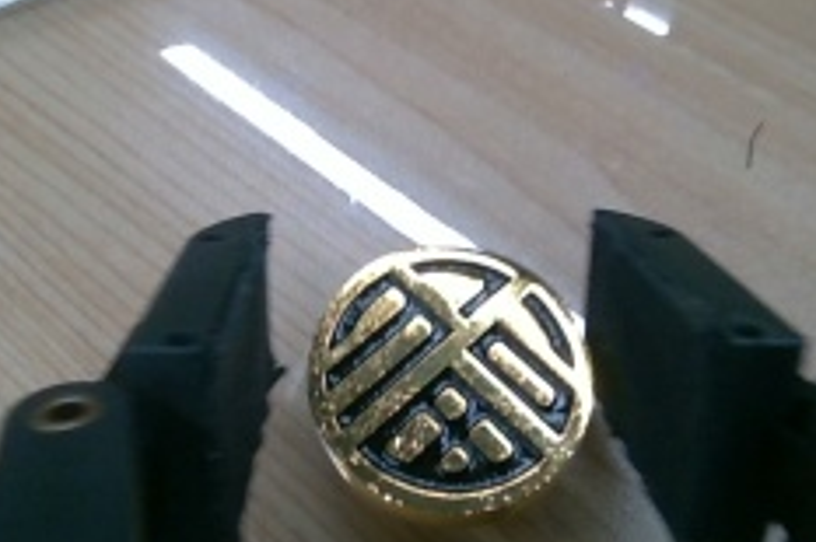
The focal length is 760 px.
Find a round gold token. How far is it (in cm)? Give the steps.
Location: (453, 400)
Edge pixels: (309, 384), (590, 384)
Size in pixels = 590 − 309 = 281 px
Actual size ≈ 3.4 cm
Distance from the camera = focal length × actual size ÷ size in pixels = 760 × 3.4 ÷ 281 = 9.2 cm
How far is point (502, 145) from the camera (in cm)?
14.1
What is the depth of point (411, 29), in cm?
15.7
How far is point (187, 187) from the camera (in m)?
0.139
